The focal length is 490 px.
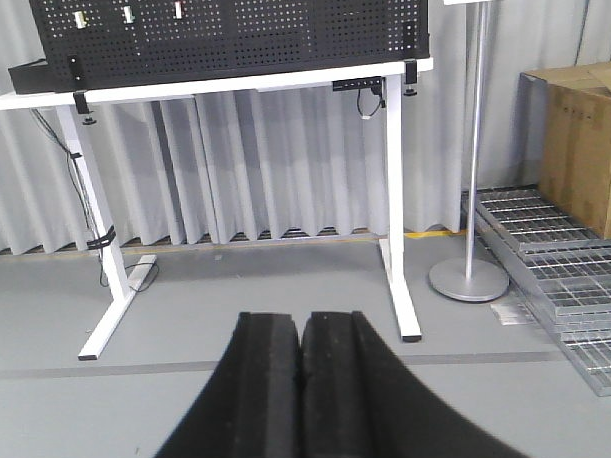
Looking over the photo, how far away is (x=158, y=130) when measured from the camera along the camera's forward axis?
2039mm

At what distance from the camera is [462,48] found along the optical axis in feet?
6.132

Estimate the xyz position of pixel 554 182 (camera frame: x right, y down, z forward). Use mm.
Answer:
(924, -173, 1852)

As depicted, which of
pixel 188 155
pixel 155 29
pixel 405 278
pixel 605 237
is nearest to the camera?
pixel 155 29

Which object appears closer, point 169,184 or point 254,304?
point 254,304

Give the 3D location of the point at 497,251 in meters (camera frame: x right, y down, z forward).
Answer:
(0.719, 0.084, 1.870)

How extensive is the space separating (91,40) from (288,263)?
1.127 m

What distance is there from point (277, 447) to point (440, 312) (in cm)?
168.8

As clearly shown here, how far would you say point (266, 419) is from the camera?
0.083 metres

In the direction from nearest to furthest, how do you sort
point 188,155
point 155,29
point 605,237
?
point 155,29
point 605,237
point 188,155

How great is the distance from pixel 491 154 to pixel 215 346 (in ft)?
4.725

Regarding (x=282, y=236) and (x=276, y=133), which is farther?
(x=282, y=236)

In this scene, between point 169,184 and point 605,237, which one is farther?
point 169,184

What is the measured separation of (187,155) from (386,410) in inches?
82.44

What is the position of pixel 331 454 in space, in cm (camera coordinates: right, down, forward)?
(0.4, 3.4, 7.6)

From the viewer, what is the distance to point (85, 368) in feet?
5.203

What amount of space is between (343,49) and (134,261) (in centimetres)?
140.0

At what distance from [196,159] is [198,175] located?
78mm

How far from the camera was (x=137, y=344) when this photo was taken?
5.490 ft

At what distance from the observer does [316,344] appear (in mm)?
104

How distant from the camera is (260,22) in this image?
1.234 metres

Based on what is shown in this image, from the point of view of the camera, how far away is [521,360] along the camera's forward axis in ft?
4.730

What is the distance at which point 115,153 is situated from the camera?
6.910 feet
